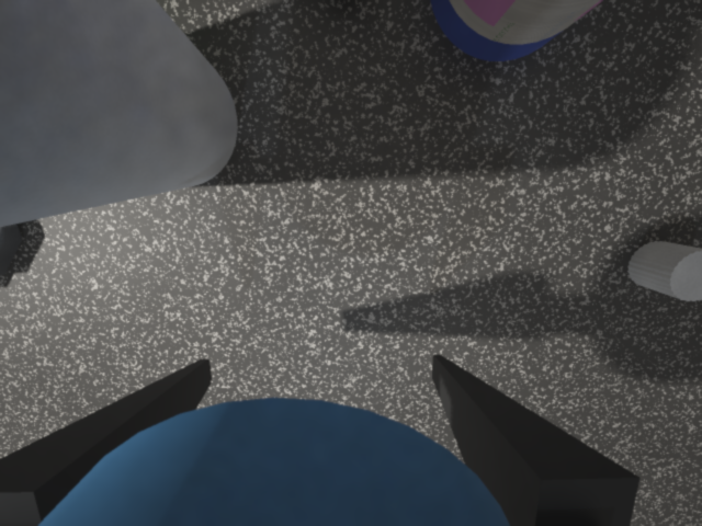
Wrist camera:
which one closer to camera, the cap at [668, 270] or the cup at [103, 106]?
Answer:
The cup
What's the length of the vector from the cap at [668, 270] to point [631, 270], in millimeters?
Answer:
Approx. 17 mm
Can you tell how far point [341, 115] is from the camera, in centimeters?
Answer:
Approx. 12.5 cm
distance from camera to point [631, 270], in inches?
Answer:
Approx. 5.4 in
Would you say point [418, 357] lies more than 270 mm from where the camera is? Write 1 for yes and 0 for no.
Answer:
0
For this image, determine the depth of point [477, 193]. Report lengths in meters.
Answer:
Approx. 0.132 m
